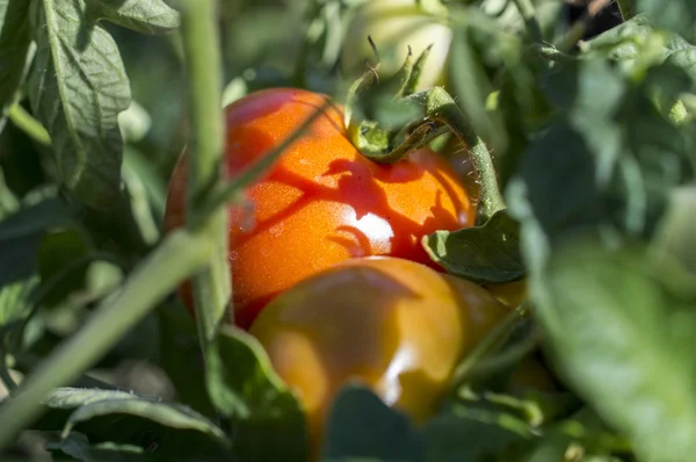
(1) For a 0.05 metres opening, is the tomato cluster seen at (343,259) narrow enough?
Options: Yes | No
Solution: No
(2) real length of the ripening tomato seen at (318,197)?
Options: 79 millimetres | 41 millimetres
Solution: 79 millimetres
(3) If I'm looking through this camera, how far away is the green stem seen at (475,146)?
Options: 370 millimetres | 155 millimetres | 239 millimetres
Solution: 370 millimetres
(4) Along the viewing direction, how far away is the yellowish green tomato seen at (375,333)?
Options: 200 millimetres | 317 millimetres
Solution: 317 millimetres
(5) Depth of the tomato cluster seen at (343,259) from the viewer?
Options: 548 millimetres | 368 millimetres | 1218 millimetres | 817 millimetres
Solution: 368 millimetres
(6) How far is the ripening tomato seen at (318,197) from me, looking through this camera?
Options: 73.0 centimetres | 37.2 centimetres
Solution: 37.2 centimetres
